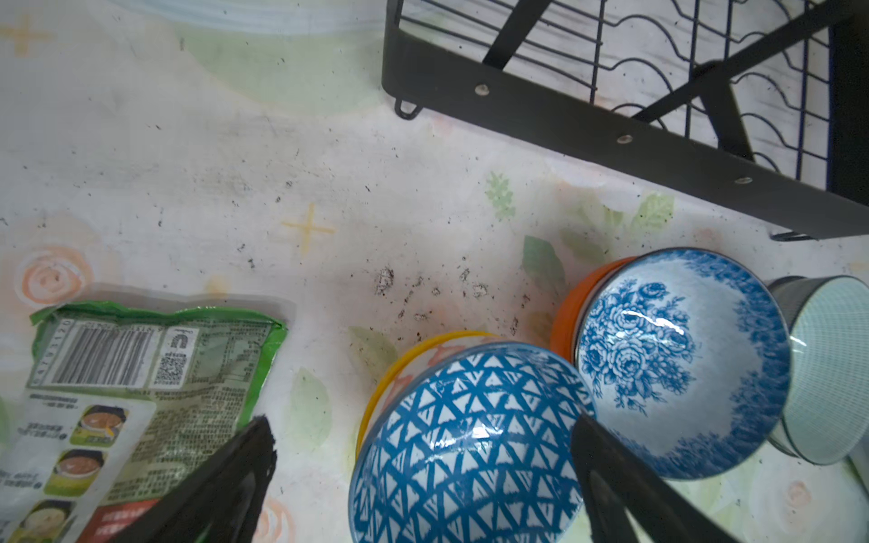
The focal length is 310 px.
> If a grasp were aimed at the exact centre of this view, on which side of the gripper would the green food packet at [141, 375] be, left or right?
left
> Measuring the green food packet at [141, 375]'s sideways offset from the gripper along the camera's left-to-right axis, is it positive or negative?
negative
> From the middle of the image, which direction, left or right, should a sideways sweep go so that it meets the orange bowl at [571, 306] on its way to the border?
right
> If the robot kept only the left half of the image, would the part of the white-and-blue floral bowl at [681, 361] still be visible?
no
